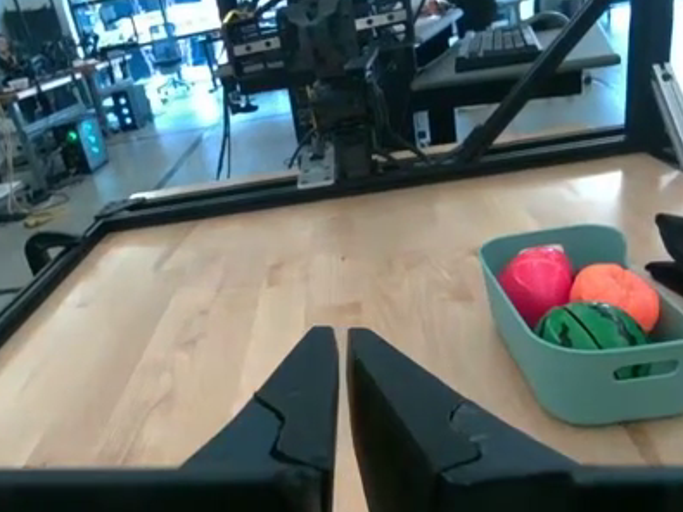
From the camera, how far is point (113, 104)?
478.1 centimetres

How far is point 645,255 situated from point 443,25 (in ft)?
3.133

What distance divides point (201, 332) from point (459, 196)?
0.367 metres

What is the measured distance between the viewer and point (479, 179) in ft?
2.455

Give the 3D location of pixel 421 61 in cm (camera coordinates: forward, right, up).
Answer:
(122.3, 16.8, 41.8)

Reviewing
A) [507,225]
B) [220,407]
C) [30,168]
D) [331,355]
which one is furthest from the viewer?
[30,168]

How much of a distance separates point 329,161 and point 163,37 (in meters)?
4.429

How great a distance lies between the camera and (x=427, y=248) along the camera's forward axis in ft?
1.907

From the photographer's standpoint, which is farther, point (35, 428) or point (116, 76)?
point (116, 76)

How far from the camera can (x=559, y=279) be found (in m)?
0.392

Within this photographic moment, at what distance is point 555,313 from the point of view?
1.114ft

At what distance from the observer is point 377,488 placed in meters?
0.083

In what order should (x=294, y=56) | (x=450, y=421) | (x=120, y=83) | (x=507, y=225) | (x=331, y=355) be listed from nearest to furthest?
(x=450, y=421) → (x=331, y=355) → (x=294, y=56) → (x=507, y=225) → (x=120, y=83)

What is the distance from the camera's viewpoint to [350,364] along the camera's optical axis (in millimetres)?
97

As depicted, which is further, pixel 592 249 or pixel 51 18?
pixel 51 18

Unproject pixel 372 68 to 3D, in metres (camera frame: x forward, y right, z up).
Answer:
(0.714, 0.038, 0.237)

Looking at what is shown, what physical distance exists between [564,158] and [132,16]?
4724 millimetres

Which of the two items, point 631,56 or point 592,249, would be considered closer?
point 592,249

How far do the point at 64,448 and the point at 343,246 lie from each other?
0.343 metres

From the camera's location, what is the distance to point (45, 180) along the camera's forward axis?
13.602ft

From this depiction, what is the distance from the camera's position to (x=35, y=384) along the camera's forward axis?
453mm

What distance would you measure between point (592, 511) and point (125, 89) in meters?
5.263

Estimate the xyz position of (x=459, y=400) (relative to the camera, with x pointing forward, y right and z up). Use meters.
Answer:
(0.076, 0.015, -0.019)
